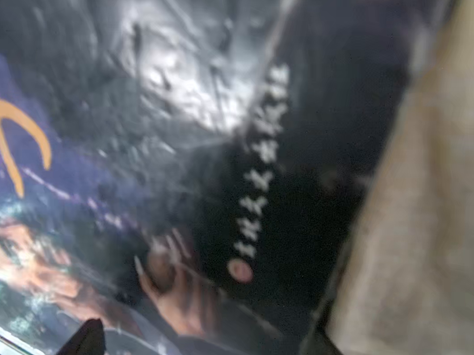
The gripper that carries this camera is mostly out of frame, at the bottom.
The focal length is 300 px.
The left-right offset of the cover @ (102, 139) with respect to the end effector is 0.020 meters left.
